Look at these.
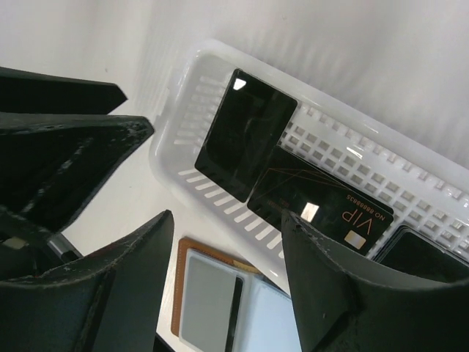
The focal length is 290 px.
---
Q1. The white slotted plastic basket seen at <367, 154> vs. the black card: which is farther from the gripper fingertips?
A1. The white slotted plastic basket.

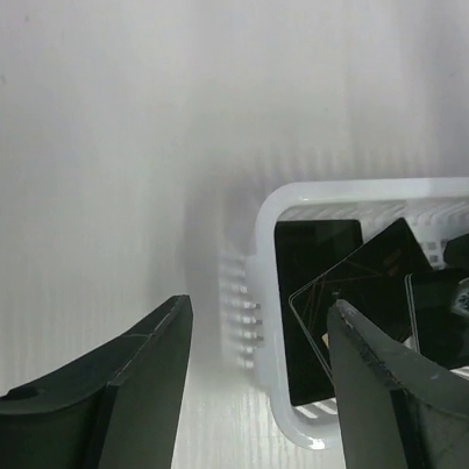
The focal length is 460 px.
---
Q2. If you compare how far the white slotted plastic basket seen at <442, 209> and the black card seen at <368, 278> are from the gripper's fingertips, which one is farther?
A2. The white slotted plastic basket.

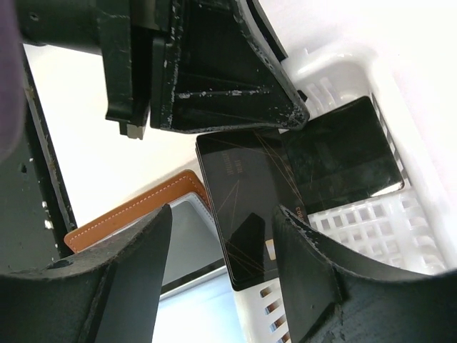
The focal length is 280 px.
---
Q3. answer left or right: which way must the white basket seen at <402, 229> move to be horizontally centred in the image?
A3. Left.

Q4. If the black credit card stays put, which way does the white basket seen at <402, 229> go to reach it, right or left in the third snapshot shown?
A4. Left.

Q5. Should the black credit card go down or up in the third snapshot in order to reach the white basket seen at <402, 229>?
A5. Down.

